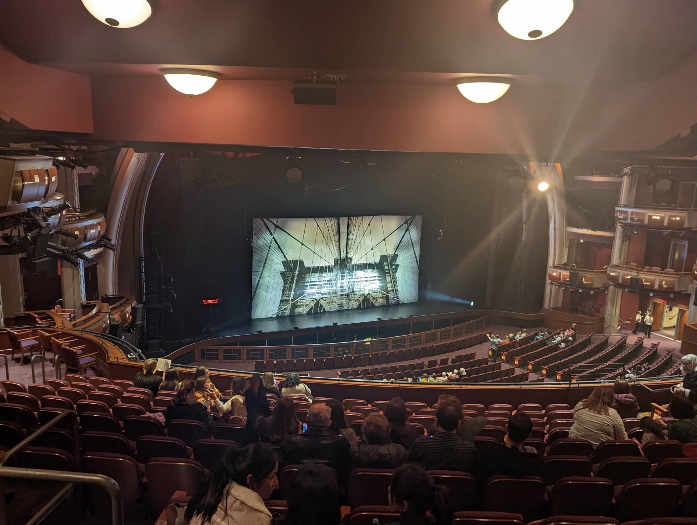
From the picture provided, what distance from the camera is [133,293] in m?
16.9

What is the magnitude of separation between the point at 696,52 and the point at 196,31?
3568mm

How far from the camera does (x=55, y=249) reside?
32.0ft

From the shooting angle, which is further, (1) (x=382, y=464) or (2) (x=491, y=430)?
(2) (x=491, y=430)

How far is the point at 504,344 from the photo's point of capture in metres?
15.7

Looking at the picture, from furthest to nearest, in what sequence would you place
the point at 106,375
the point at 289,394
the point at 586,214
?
1. the point at 586,214
2. the point at 106,375
3. the point at 289,394

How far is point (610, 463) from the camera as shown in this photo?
3203 millimetres

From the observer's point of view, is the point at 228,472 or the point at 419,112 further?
the point at 419,112

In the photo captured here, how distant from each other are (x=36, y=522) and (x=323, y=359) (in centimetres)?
1143

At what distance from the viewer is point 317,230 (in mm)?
17395

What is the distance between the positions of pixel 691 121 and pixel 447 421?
11.1 feet

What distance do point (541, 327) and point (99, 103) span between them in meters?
20.0

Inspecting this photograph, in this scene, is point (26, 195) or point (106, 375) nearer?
point (26, 195)

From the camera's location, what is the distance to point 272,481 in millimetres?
2149

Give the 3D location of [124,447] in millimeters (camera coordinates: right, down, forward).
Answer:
(-1546, 1277, 3354)

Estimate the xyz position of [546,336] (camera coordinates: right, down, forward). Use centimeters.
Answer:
(683, 256, 1684)

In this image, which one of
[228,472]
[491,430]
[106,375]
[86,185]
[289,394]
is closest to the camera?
[228,472]

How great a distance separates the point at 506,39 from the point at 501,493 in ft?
9.28

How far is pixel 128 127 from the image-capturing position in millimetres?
4511

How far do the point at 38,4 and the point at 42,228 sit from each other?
6.56 m

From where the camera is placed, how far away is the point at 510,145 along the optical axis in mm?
4658

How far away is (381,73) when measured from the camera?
3.95 m

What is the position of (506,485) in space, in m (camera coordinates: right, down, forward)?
(0.91, 1.28, 2.78)
